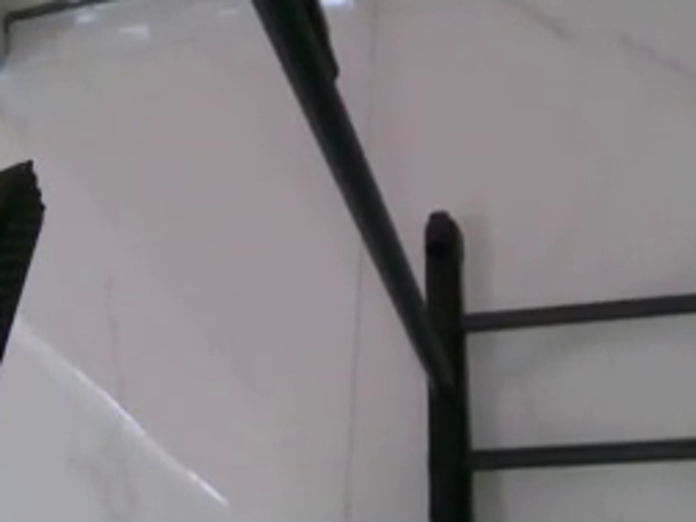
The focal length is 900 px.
From the lens, point <92, 247> is about 1115 mm away.
Comparing point <636, 473> with point <515, 200>, the nearer to the camera is point <636, 473>.
Straight-line distance, point <515, 200> to point <448, 84>: 200 mm.
In this photo, of point <365, 266> and point <694, 429>, the one closer to the camera is point <694, 429>.
The camera is separated from point <448, 84> by 1113 mm.
Measured from the camera, point <553, 327> is 903 mm away.
